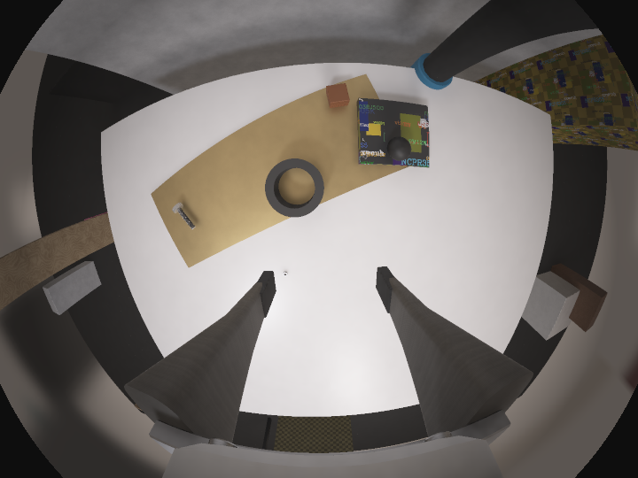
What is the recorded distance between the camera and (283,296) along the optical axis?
516mm

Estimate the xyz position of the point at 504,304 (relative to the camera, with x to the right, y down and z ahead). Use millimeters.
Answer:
(643, 228, 537)

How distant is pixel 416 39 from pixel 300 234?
762mm

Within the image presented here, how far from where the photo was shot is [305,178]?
1.403ft

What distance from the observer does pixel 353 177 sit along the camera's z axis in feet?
1.40

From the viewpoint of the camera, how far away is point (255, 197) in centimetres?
44.0

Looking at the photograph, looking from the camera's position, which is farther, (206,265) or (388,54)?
(388,54)

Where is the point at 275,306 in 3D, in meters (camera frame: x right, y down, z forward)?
(-0.111, 0.171, 0.525)

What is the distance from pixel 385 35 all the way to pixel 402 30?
6.8 cm

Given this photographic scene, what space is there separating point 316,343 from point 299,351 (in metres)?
0.07

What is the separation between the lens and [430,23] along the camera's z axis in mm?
356

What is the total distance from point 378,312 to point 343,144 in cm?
41.4

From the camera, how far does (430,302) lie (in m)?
0.52

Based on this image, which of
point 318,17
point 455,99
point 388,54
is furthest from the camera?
point 388,54

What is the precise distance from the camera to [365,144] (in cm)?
38.1

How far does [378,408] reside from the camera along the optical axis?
696 mm

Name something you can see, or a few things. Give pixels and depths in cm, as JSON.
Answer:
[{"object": "bolt", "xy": [183, 214], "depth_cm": 43.3}, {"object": "block", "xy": [338, 95], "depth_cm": 34.2}, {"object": "box", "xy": [389, 125], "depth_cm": 36.7}, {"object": "ball", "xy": [399, 149], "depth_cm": 34.1}]
